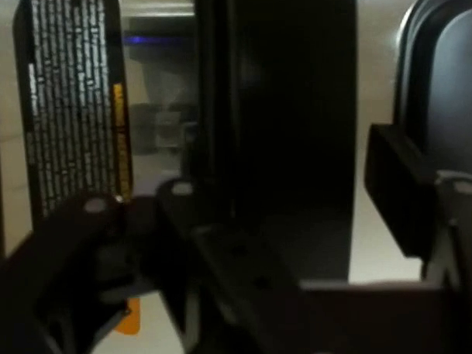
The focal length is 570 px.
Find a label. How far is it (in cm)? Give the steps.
Position in the image: (67, 22)
Edge pixels: (18, 80), (124, 71)
Span in the image = sqrt((124 - 18)**2 + (80 - 71)**2) = 106 px
Real span ~ 3.4 cm
Distance = focal length * real span / span in the image = 570 * 3.4 / 106 = 18.3 cm
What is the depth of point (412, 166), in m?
0.141
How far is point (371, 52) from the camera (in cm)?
18.7
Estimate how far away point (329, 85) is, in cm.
14.2
